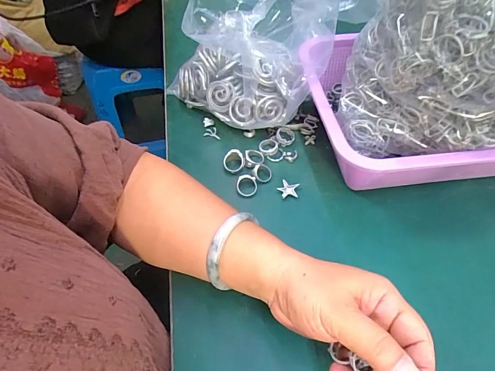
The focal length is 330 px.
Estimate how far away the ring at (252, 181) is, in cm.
37.0
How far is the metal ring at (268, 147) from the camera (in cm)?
40.5
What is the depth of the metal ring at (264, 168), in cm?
37.9
